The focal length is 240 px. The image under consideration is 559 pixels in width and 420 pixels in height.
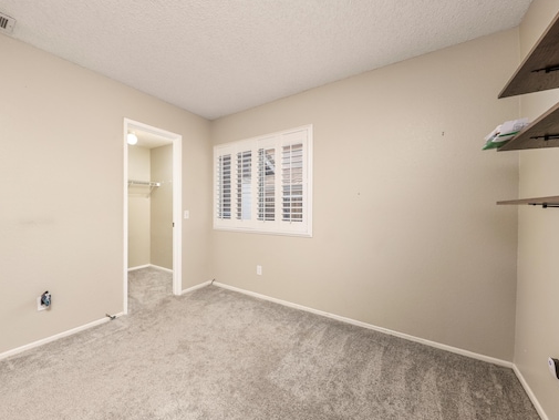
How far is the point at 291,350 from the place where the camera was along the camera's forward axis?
213 centimetres

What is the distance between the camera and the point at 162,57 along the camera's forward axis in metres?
2.16

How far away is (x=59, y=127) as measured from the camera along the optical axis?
2.11 m

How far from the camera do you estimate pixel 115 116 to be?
8.33 feet

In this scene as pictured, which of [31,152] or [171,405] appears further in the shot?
[31,152]

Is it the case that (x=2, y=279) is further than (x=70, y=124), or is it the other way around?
(x=70, y=124)

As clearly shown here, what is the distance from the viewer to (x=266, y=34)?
1951mm

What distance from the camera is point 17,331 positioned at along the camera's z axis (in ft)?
6.17

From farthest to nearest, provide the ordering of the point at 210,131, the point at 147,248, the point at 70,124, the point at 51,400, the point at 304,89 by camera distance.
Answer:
the point at 147,248
the point at 210,131
the point at 304,89
the point at 70,124
the point at 51,400

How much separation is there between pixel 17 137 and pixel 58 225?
2.69ft

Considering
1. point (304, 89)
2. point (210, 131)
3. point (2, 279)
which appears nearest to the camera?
point (2, 279)

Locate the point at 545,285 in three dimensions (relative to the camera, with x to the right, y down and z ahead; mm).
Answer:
(1627, 466, 1595)

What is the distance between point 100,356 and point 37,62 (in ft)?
8.71

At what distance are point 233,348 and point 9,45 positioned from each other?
10.6ft

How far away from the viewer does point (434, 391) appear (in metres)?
1.71

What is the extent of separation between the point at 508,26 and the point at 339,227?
82.8 inches

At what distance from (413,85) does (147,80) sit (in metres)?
2.76

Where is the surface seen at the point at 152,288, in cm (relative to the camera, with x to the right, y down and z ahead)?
(-200, 122, 353)

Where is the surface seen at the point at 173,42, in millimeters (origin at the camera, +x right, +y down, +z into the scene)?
(-934, -1445, 1978)

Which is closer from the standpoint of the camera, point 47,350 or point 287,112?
point 47,350

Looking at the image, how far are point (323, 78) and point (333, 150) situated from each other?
31.1 inches

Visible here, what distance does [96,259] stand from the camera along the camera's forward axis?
95.1 inches

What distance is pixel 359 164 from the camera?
2590 millimetres
